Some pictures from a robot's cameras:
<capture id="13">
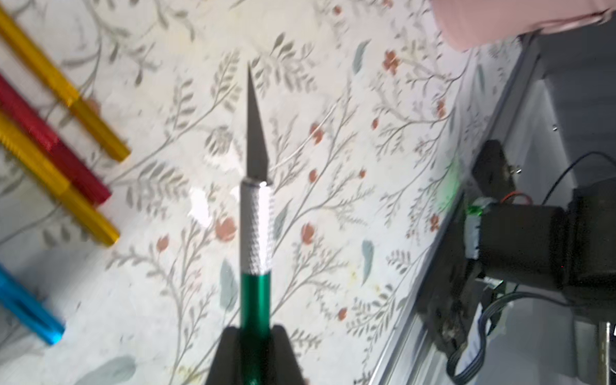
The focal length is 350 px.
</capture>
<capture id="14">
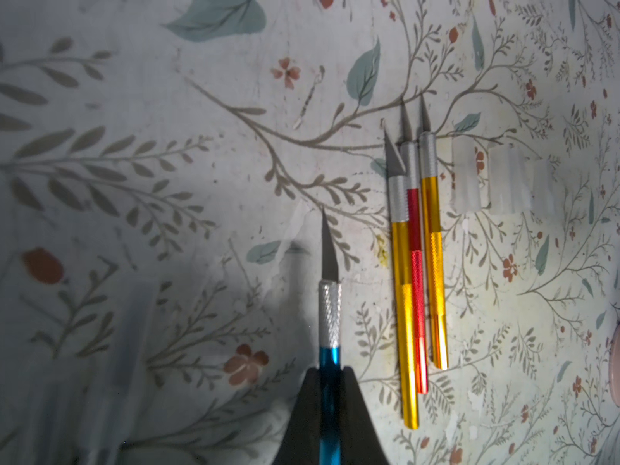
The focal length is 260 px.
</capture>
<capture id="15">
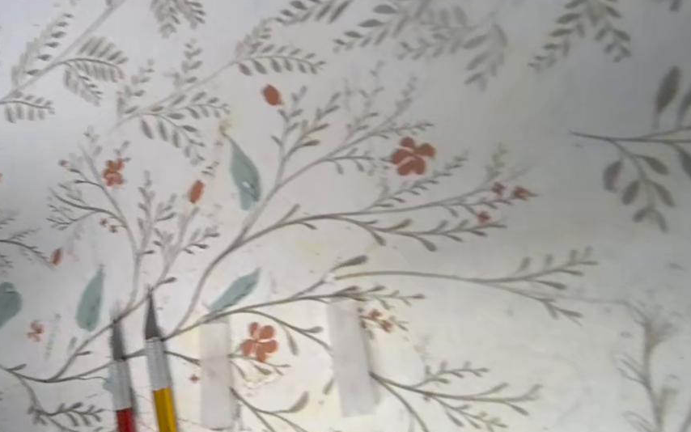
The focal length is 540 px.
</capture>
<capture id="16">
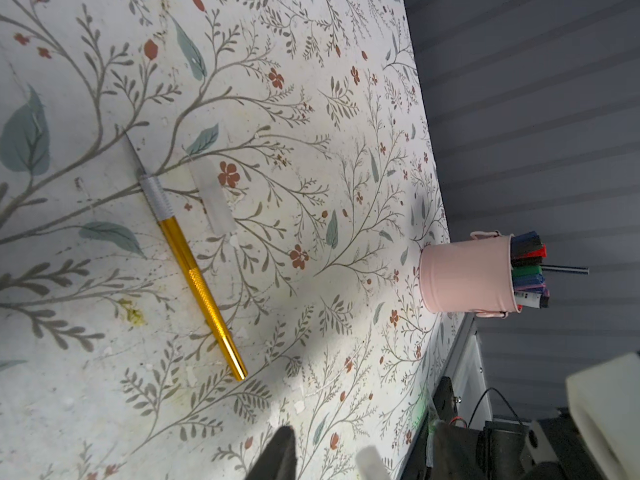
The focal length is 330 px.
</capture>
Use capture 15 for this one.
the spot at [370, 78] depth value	22.3 cm.
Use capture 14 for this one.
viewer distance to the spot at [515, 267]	17.1 cm.
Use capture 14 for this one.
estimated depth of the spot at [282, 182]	9.6 cm.
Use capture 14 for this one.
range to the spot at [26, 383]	6.7 cm.
